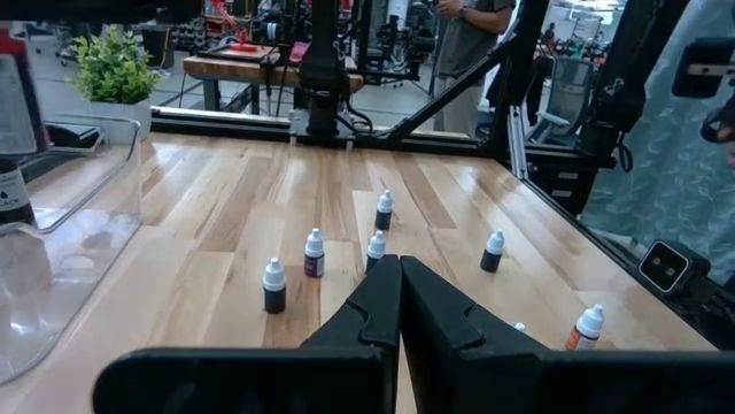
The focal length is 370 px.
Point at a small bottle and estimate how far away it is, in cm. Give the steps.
Location: (315, 243)
Edge pixels: (314, 228), (314, 276)
Size in the image = 276 - 228 = 48 px
True size ≈ 4.8 cm
Depth = focal length · true size / size in the image = 370 · 4.8 / 48 = 37.0 cm
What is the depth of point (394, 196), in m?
0.555
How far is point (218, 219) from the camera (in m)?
0.440
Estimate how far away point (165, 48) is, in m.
3.170
